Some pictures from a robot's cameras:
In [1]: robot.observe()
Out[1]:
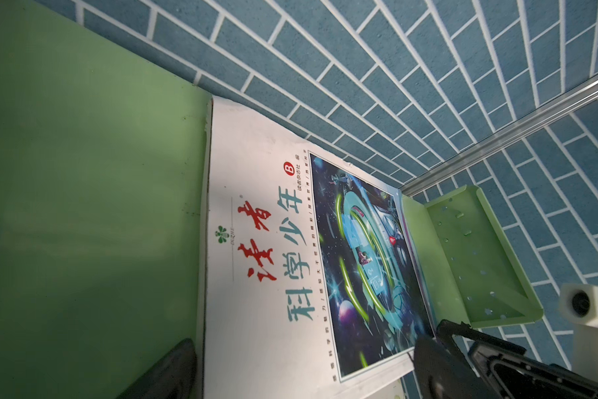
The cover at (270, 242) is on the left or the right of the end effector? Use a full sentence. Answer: To line up with the cover at (270, 242), the gripper must shift left.
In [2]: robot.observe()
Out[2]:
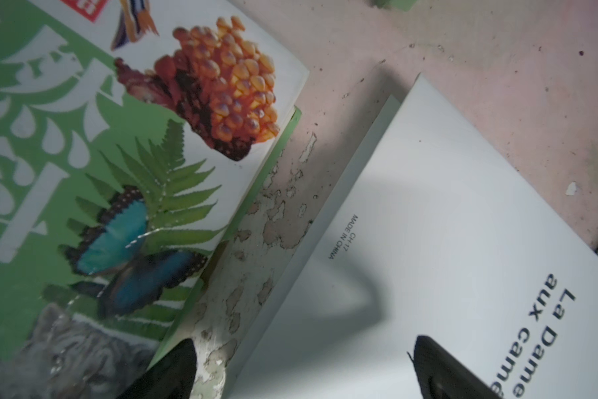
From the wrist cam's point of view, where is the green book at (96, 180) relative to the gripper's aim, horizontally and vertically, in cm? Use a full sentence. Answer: To center the green book at (96, 180) on the tool axis, the gripper moves 7.3 cm left and 6.4 cm up.
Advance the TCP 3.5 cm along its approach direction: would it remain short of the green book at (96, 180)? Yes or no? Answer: no
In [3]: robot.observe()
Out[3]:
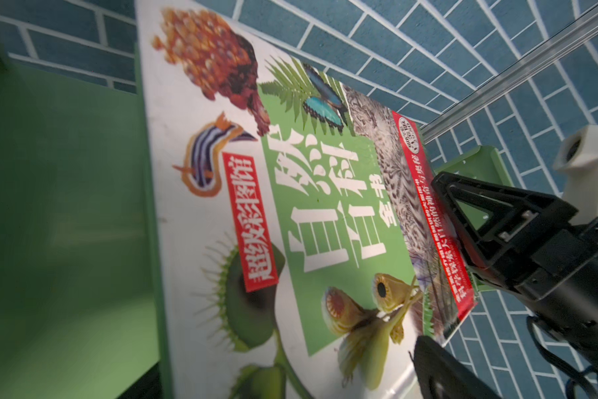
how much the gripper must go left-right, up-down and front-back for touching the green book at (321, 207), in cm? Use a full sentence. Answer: The TCP reaches the green book at (321, 207) after a tool-frame translation of 1.0 cm right, 4.2 cm up and 4.0 cm forward.
